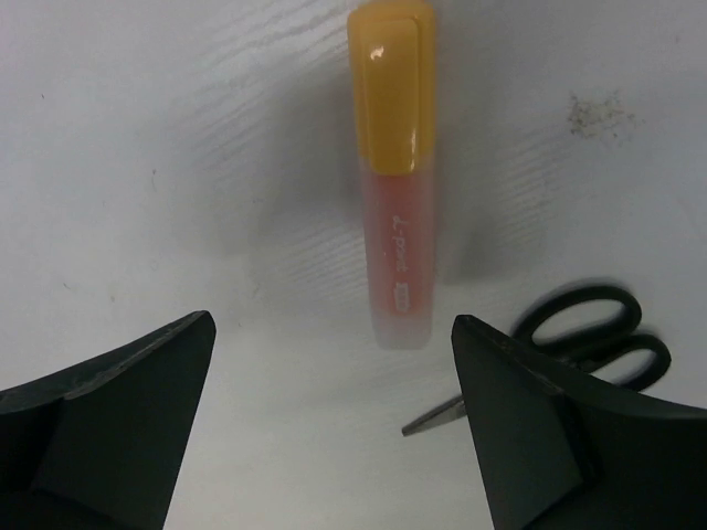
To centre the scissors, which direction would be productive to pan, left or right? right
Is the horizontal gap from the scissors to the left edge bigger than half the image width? yes
